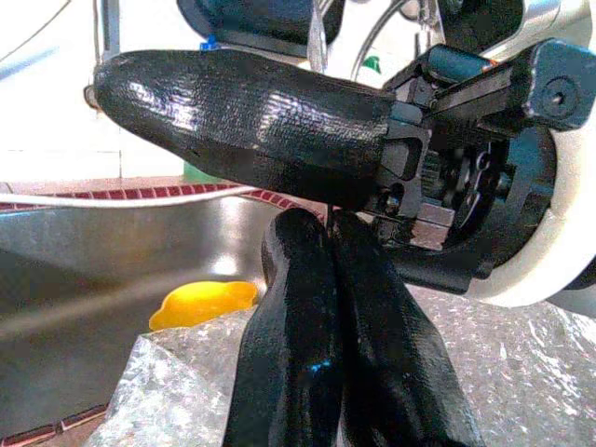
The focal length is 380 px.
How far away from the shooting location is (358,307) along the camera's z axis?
0.210 feet

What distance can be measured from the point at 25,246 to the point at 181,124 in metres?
0.412

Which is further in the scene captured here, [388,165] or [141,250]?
[141,250]

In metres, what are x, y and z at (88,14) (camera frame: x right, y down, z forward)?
(-0.252, -0.252, 0.441)

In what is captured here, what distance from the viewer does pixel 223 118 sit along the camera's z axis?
0.271 feet

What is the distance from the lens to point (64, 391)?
35.6 centimetres

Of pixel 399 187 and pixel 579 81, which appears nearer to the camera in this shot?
pixel 579 81

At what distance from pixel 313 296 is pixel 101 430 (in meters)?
0.092

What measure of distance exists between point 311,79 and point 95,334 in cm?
44.5

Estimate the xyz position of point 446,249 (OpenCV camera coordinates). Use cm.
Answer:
(4.0, 0.7, 10.2)

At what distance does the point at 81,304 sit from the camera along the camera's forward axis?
447mm

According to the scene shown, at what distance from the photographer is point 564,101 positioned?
67 mm

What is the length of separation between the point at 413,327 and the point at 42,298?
47.8 centimetres

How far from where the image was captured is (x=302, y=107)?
0.275ft

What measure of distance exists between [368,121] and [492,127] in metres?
0.026

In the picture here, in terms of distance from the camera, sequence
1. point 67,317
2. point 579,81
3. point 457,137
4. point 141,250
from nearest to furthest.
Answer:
1. point 579,81
2. point 457,137
3. point 67,317
4. point 141,250

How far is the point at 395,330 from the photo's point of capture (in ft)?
0.199

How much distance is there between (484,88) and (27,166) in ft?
1.725

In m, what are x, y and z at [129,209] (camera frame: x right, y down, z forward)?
(-0.211, -0.019, 0.461)

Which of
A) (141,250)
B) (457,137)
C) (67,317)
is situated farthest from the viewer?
(141,250)

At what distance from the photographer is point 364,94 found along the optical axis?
0.285ft

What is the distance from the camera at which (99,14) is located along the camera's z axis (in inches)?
17.30

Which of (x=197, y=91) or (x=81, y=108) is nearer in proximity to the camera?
(x=197, y=91)
